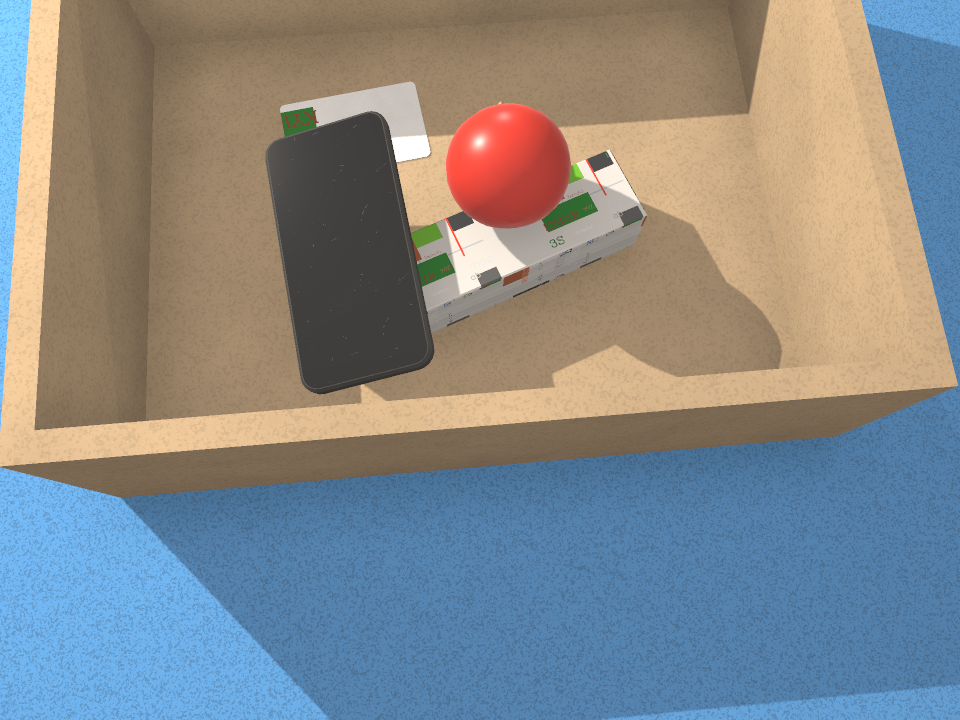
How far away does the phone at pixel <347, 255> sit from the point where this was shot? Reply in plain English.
About 422 millimeters from the camera.

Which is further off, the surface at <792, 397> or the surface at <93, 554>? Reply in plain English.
It would be the surface at <93, 554>.

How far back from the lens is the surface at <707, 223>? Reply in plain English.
490 millimeters.

